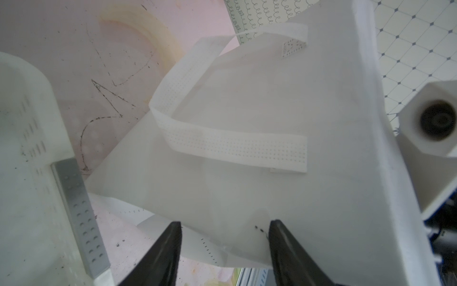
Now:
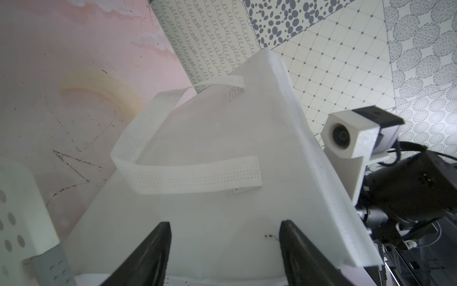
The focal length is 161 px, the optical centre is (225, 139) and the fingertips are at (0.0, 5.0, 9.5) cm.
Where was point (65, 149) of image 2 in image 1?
[102, 81]
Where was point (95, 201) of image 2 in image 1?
[126, 137]
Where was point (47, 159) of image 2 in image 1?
[85, 86]
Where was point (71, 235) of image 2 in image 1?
[104, 160]
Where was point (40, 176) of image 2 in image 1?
[79, 101]
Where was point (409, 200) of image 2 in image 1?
out of view
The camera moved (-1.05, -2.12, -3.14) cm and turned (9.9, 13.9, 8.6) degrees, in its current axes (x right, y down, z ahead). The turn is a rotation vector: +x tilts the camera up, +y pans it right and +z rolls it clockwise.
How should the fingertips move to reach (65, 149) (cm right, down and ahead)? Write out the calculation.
In image 1: (102, 81)
Lens distortion: small
Corrected for the turn = (102, 81) rotated by (-9.9, -13.9, -8.6) degrees = (25, 126)
Disparity in x = 25 - 65 = -40 px
Pixels from centre = 25 - 225 = -200 px
Depth = (focal length * move right - pixels from centre * move ahead) / disparity = (161 * (-1.05) - (-200) * (-3.14)) / (-40) = (-169.05 - 628) / (-40) = -797.05 / (-40) = 19.9 cm
Right of the camera = (x - centre x) * depth / focal length = (65 - 225) * 19.9 / 161 = -19.8 cm
Down from the camera = (y - centre y) * depth / focal length = (149 - 139) * 19.9 / 161 = 1.2 cm
Offset = (right, down, depth) - fingertips = (-19.8, 1.2, 19.9) - (0.0, 5.0, 9.5) = (-19.8, -3.8, 10.4) cm
Would closing now pinch that exact spot? no
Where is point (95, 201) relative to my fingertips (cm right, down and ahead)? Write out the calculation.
In image 1: (126, 137)
Lens distortion: small
Corrected for the turn = (126, 137) rotated by (-9.9, -13.9, -8.6) degrees = (61, 190)
Disparity in x = 61 - 95 = -34 px
Pixels from centre = 61 - 225 = -164 px
Depth = (focal length * move right - pixels from centre * move ahead) / disparity = (161 * (-1.05) - (-164) * (-3.14)) / (-34) = (-169.05 - 514.96) / (-34) = -684.01 / (-34) = 20.1 cm
Right of the camera ≈ -16.4 cm
Down from the camera ≈ 7.3 cm
Offset = (right, down, depth) - fingertips = (-16.4, 7.3, 20.1) - (0.0, 5.0, 9.5) = (-16.4, 2.3, 10.6) cm
Would closing now pinch that exact spot? no
